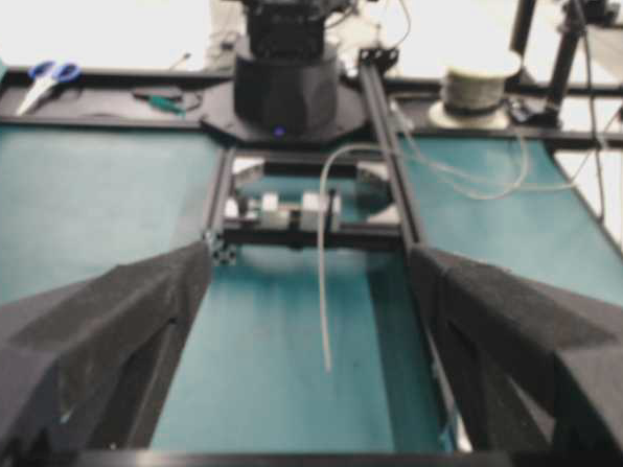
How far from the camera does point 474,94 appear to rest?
2.613 feet

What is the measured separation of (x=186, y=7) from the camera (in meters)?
3.550

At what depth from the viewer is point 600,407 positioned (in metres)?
0.089

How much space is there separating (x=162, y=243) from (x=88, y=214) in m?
0.087

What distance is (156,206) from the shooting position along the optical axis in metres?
0.637

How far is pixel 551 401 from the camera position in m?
0.092

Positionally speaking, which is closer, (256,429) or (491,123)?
(256,429)

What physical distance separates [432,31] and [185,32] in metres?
1.189

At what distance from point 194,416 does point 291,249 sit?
179 mm

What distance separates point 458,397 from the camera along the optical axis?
13.4 centimetres

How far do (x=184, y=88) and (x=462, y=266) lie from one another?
2.652 feet

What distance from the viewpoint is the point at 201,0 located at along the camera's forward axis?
368.9 centimetres

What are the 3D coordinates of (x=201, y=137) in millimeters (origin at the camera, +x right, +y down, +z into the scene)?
(-128, -112, 770)

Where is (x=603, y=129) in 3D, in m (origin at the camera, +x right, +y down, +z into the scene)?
(0.367, -0.131, 0.842)

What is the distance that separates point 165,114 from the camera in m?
0.820

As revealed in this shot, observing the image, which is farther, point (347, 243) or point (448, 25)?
point (448, 25)

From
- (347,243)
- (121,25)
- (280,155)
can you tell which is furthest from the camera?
(121,25)

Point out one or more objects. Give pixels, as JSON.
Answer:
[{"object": "wire spool", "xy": [474, 88]}]
